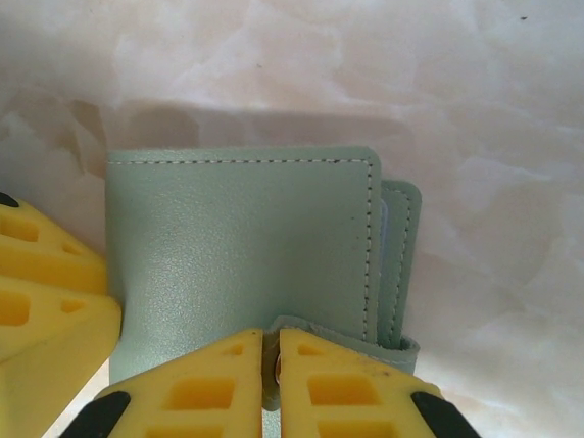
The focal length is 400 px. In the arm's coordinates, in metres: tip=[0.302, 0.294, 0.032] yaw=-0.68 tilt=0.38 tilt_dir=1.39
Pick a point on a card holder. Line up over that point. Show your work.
Card holder: at (240, 244)
Going straight down, the gripper lands at: (286, 310)
Offset right in the picture ≈ -0.010 m
Offset up in the picture ≈ 0.023 m
Picture right, in the arm's axes = (cos(yaw), sin(yaw)) = (cos(-0.68), sin(-0.68)) = (0.778, -0.629)
Picture up, in the arm's axes = (-sin(yaw), cos(yaw)) = (0.629, 0.778)
Move = offset right × picture right + offset up × picture up = -0.010 × (0.778, -0.629) + 0.023 × (0.629, 0.778) = (0.007, 0.024) m
Goal = tip + move = (0.302, 0.294) + (0.007, 0.024) = (0.309, 0.318) m
Distance to move = √(0.007² + 0.024²) = 0.025 m
Already lined up (within 0.02 m)? 0.025 ≥ 0.02, so no
